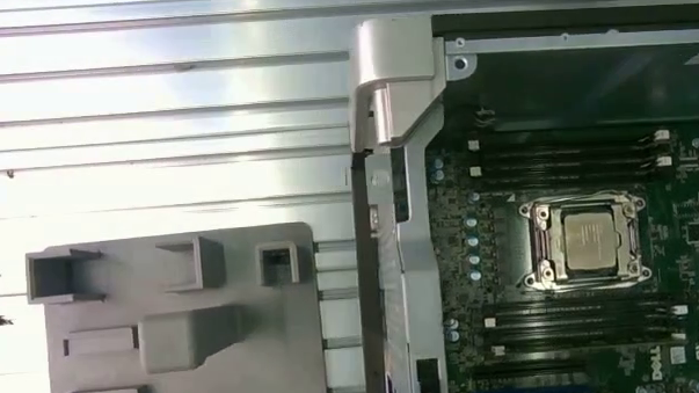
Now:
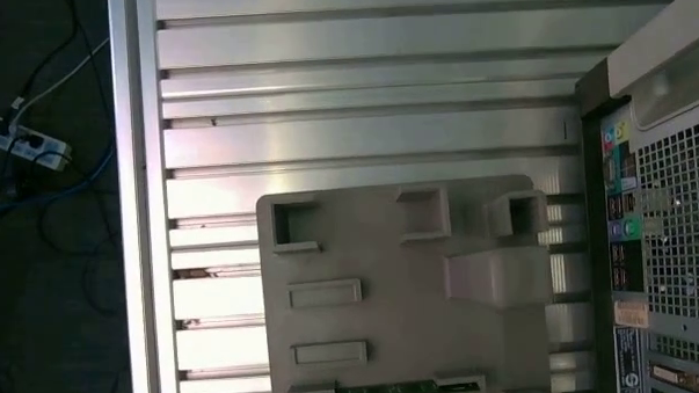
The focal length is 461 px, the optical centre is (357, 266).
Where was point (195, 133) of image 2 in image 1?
out of view
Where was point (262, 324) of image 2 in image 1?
[47, 371]
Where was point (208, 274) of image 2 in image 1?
[3, 321]
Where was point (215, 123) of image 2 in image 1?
[12, 176]
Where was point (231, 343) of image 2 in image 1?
[20, 388]
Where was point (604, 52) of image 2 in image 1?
hidden
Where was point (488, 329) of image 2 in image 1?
[264, 375]
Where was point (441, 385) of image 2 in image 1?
out of view
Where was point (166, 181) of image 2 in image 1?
out of view
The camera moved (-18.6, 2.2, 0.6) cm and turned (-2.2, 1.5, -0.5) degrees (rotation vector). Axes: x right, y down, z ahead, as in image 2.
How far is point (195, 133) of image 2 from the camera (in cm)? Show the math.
In image 1: out of view, so can't triangulate
Estimated depth ≈ 36.1 cm
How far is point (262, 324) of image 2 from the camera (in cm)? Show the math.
In image 1: (47, 371)
Lens distortion: small
With the camera's turn undone = (47, 371) rotated by (2.2, -1.5, 0.5) degrees = (31, 351)
Shift in x = 31 − 262 = -231 px
Pixels from centre = 31 − 357 = -326 px
Depth = (focal length × move right − pixels from centre × move ahead) ÷ shift = (461 × (-18.6) − (-326) × 0.6) ÷ (-231) = (-8574.6 − (-195.6)) ÷ (-231) = -8379 ÷ (-231) = 36.3 cm
